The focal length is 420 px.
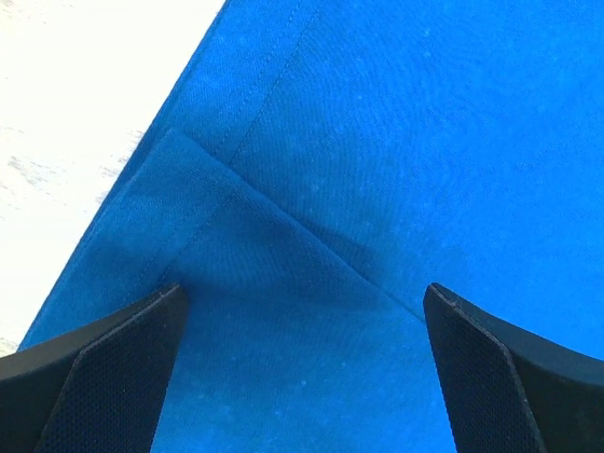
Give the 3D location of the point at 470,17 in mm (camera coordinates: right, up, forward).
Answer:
(63, 78, 156)

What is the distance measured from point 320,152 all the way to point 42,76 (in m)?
0.09

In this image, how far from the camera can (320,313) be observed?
165mm

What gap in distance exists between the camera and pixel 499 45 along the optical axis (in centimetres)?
16.0

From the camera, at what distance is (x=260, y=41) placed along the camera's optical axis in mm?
144

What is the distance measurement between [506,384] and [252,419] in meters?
0.12

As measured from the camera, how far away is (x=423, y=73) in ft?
0.51

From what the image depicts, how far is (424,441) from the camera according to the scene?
18.6 centimetres

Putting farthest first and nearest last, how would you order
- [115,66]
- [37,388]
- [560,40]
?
[560,40] > [115,66] > [37,388]

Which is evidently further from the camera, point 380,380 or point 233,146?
point 380,380

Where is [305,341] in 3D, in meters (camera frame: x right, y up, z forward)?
(0.002, -0.046, 0.166)

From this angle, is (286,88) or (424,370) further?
(424,370)

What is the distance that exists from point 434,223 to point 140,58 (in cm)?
12.1

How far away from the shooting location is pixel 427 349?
0.586ft

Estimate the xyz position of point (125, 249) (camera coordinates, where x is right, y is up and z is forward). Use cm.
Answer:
(-6.1, -0.8, 14.7)

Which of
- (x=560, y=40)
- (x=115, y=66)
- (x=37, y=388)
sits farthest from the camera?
(x=560, y=40)

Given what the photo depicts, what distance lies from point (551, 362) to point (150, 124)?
5.19 inches

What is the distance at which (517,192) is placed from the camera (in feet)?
0.57

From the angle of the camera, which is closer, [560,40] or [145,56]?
[145,56]

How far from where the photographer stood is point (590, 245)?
0.609ft

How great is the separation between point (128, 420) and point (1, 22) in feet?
0.40

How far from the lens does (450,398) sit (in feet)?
0.39

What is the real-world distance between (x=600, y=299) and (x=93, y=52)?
0.23 m
